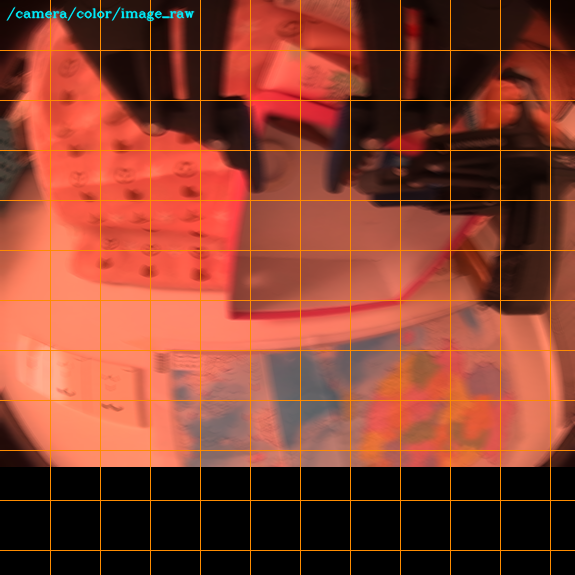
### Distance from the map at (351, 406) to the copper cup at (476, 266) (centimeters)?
44.4 cm.

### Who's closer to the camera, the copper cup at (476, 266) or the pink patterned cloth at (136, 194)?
The pink patterned cloth.

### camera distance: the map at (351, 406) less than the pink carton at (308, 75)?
No.

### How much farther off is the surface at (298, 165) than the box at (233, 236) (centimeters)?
6.9 cm.

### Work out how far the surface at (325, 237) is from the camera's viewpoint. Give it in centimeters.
34.2 cm.

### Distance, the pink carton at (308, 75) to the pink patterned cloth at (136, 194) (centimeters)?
23.4 cm.

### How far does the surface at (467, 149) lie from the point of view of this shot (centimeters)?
7.9 cm.

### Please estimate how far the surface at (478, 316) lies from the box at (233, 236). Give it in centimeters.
72.6 cm.

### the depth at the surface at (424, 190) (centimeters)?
16.2 cm.

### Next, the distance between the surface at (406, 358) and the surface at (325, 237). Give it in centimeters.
27.2 cm.

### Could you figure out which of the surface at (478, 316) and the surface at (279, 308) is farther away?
The surface at (478, 316).

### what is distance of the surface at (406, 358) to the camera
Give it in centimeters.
32.9 cm.

